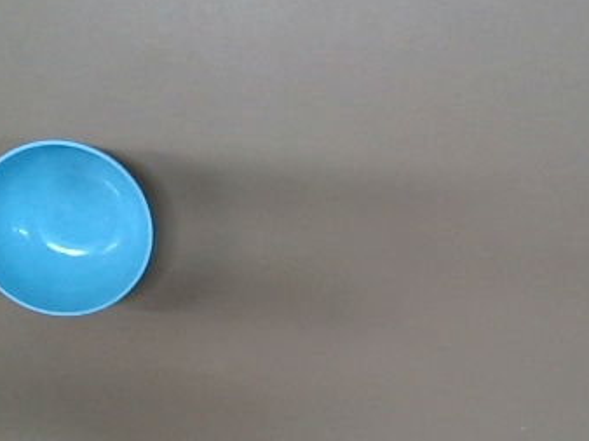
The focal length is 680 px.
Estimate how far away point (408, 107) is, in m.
0.539
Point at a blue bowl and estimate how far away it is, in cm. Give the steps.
Pixel: (58, 217)
Endpoints: (60, 142), (60, 314)
Size in the image = 314 - 142 = 172 px
True size ≈ 13.3 cm
Depth = focal length · true size / size in the image = 680 · 13.3 / 172 = 52.6 cm
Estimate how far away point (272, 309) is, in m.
0.577
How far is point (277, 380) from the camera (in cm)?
59.3
